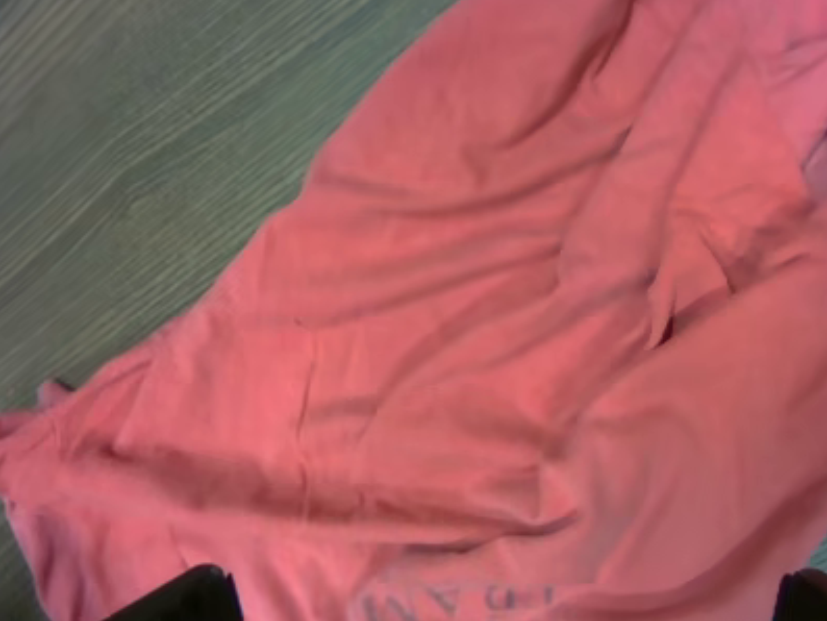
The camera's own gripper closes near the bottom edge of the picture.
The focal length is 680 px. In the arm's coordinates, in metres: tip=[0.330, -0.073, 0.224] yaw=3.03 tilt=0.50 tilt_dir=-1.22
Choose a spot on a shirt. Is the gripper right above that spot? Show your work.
Shirt: pixel (532, 359)
Going straight down, the gripper lands at: (619, 441)
Offset right in the picture ≈ -0.044 m
Offset up in the picture ≈ 0.037 m
Picture right, in the arm's axes = (cos(yaw), sin(yaw)) = (cos(3.03), sin(3.03)) = (-0.994, 0.111)
Picture up, in the arm's axes = (-sin(yaw), cos(yaw)) = (-0.111, -0.994)
Move = offset right × picture right + offset up × picture up = -0.044 × (-0.994, 0.111) + 0.037 × (-0.111, -0.994) = (0.040, -0.042) m
Target = tip + move = (0.330, -0.073) + (0.040, -0.042) = (0.370, -0.115) m
Length of the move = √(0.040² + (-0.042)²) = 0.058 m
Lined up (within 0.02 m)? 0.058 ≥ 0.02, so no
